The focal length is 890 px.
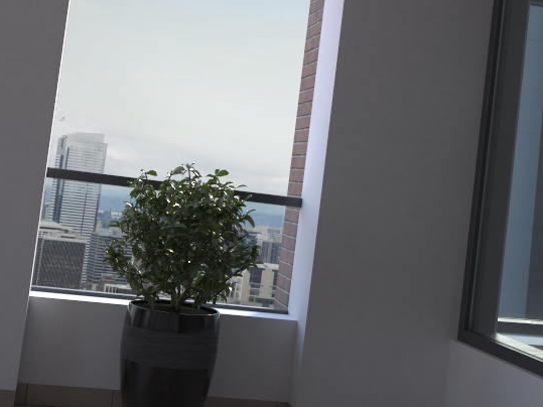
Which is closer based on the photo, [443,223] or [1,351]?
[1,351]

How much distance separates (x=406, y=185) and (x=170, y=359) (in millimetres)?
1441

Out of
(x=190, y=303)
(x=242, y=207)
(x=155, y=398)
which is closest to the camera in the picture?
(x=155, y=398)

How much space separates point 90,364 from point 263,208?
115 cm

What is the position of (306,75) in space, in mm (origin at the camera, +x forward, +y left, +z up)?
(4848, -193, 702)

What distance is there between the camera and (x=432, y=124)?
4450 mm

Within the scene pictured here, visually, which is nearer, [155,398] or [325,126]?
[155,398]

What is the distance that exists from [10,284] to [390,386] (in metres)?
1.87

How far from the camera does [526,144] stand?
4.10 meters

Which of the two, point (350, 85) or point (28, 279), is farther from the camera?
point (350, 85)

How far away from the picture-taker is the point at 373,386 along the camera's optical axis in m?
4.43

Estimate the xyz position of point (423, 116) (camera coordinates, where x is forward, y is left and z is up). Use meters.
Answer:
(4.44, -0.76, 0.43)

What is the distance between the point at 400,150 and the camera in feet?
14.5

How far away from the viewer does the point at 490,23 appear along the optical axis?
4503 millimetres

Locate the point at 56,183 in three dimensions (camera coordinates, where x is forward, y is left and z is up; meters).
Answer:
(4.38, 1.05, 0.10)

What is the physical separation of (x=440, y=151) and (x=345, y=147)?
0.50 m

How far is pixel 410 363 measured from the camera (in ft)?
14.7

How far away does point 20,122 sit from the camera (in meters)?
3.99

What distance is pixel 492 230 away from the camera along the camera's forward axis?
4336mm

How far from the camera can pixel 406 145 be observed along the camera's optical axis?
4.42 m

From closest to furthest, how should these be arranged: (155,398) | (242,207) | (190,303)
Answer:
(155,398) → (190,303) → (242,207)

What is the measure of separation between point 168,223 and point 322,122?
1.09 meters

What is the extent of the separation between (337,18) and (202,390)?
6.19 ft
